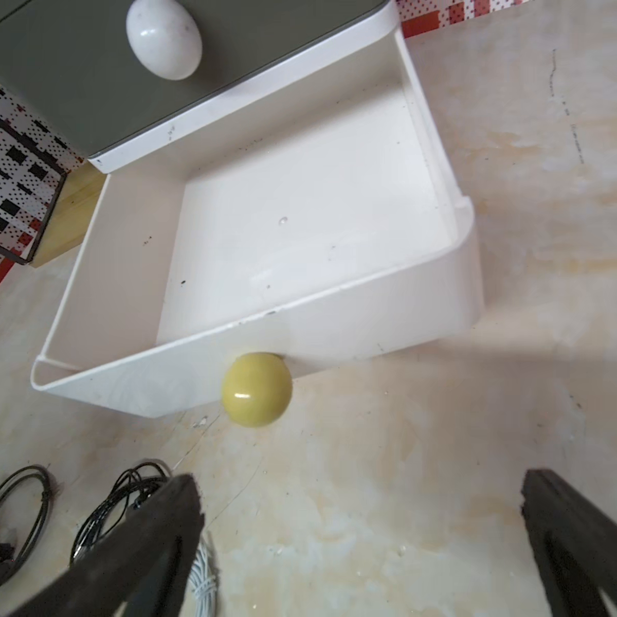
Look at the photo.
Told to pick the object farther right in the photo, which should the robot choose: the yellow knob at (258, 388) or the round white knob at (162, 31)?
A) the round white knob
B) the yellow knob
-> B) the yellow knob
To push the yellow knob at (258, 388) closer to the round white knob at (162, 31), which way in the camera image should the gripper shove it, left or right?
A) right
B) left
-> B) left
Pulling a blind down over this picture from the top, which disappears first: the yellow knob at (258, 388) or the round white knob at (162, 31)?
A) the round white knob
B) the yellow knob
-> A) the round white knob
